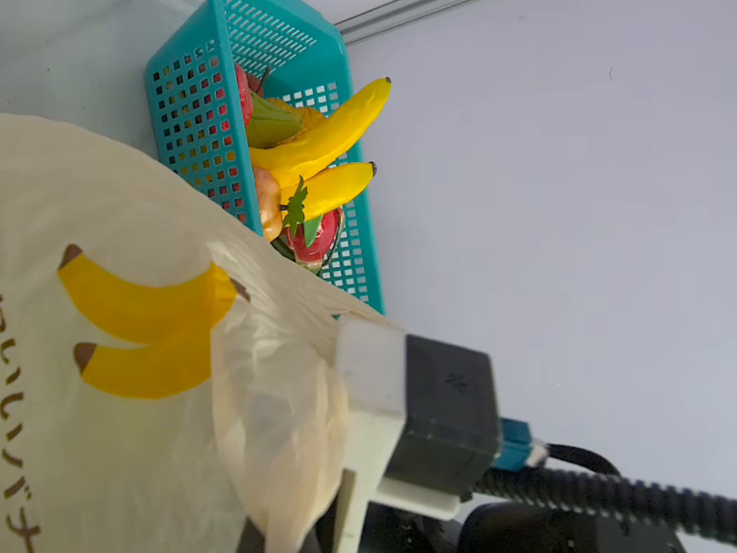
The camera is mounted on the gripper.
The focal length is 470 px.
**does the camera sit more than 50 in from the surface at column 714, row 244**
no

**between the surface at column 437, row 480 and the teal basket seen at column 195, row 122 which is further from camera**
the teal basket seen at column 195, row 122

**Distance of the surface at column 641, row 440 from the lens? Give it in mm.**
764 mm

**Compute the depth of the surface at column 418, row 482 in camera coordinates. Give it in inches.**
5.3 in

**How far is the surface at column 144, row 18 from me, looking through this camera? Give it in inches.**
14.6 in

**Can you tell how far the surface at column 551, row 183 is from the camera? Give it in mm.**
746 mm

